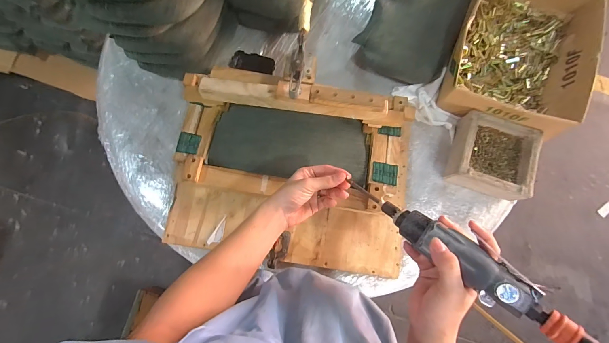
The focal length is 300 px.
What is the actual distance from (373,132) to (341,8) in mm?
403

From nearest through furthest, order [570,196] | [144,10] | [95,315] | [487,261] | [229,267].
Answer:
[487,261] → [229,267] → [144,10] → [95,315] → [570,196]

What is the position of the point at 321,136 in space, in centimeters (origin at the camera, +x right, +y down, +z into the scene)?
(3.8, -7.9, 66.6)

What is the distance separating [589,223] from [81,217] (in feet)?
8.347

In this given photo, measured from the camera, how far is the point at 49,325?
137.0 centimetres

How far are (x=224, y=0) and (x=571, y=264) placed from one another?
1.903m

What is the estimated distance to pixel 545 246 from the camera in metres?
1.473

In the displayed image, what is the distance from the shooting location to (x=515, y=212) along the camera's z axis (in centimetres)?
144.5

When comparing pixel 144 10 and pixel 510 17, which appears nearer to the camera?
pixel 144 10

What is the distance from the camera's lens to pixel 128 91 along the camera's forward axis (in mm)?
767

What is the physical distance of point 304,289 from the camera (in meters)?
0.445

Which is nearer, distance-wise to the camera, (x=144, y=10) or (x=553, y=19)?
(x=144, y=10)

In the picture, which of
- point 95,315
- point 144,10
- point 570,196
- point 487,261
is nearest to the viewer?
point 487,261

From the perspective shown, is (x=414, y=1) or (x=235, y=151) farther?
(x=414, y=1)

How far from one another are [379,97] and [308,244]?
0.358 m

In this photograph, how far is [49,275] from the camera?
1417 mm

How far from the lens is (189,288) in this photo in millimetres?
386

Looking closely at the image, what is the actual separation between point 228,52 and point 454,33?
594 mm

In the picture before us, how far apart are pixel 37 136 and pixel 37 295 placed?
2.559 feet

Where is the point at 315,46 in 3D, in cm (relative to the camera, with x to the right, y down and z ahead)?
(2.9, -32.8, 78.3)

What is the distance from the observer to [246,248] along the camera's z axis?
443mm

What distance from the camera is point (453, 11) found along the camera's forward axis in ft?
2.502

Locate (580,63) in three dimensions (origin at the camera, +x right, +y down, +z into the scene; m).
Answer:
(0.662, -0.258, 0.713)
